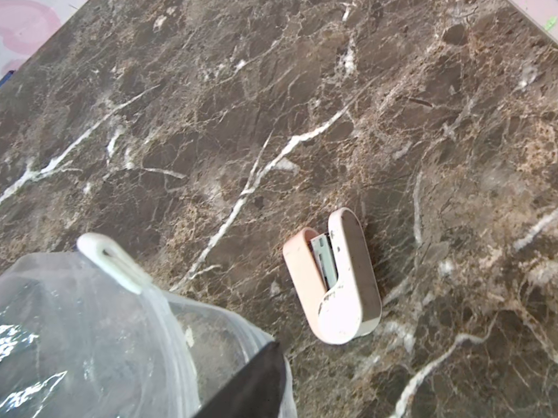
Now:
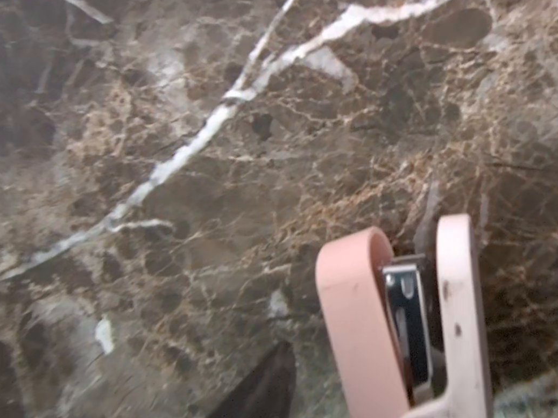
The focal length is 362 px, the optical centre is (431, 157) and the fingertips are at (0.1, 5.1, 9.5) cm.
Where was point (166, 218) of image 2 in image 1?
[217, 263]
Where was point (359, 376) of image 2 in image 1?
[303, 288]
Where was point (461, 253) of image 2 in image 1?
[338, 219]
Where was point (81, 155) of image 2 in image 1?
[173, 245]
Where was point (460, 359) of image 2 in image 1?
[341, 260]
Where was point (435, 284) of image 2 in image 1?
[329, 235]
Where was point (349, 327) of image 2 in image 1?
[298, 268]
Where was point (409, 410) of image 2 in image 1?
[325, 293]
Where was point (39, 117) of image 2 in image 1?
[152, 233]
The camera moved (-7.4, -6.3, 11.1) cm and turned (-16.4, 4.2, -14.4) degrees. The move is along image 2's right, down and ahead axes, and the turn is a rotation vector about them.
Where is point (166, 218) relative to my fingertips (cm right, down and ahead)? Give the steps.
In image 1: (217, 263)
Lens distortion: small, but non-square pixels can throw off triangulation
Estimated depth: about 12.7 cm
Right of the camera = (x - centre x) * depth / focal length = (166 - 431) * 12.7 / 362 = -9.3 cm
Down from the camera = (y - centre y) * depth / focal length = (218 - 157) * 12.7 / 362 = 2.1 cm
From the fingertips = (right, down, depth) - fingertips = (-9.3, 2.1, 12.7) - (0.1, 5.1, 9.5) = (-9.4, -3.0, 3.2) cm
If I closed now, would that point be between the fingertips? no
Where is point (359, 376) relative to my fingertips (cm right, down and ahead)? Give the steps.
In image 1: (303, 288)
Lens distortion: small
With the camera's turn undone = (303, 288) rotated by (16.4, -4.2, 14.4) degrees = (264, 144)
Disparity in y = 144 - 376 = -232 px
Pixels from centre = 144 - 157 = -13 px
Depth = (focal length * move down - pixels from centre * move ahead) / disparity = (362 * (-6.3) - (-13) * 11.1) / (-232) = (-2280.6 - (-144.3)) / (-232) = -2136.3 / (-232) = 9.2 cm
Right of the camera: about -1.8 cm
Down from the camera: about 5.2 cm
From the fingertips = (right, down, depth) - fingertips = (-1.8, 5.2, 9.2) - (0.1, 5.1, 9.5) = (-1.9, 0.1, -0.3) cm
If I closed now, would that point be between the fingertips? yes
